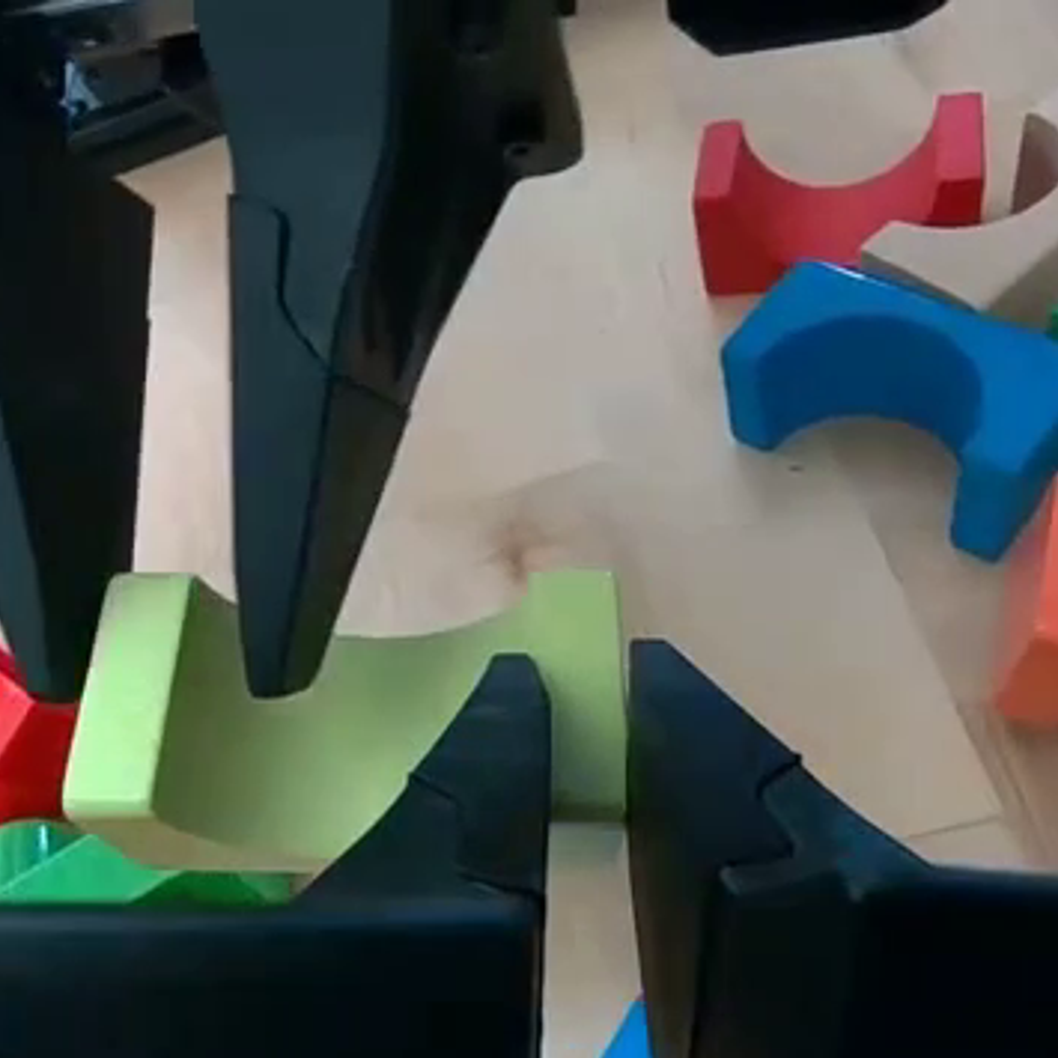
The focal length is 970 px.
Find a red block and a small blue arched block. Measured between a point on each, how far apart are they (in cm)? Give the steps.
Red block: at (776, 222), depth ≈ 22.8 cm
Small blue arched block: at (850, 347), depth ≈ 18.9 cm
Offset in the image plane ≈ 3.8 cm
Depth offset = 22.8 − 18.9 = 3.9 cm
Distance = √(offset in the image plane² + depth offset²) = √(3.8² + 3.9²) = 5.4 cm
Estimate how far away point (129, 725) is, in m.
0.107
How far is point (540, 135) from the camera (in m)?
0.116
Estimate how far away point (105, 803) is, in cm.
10.3
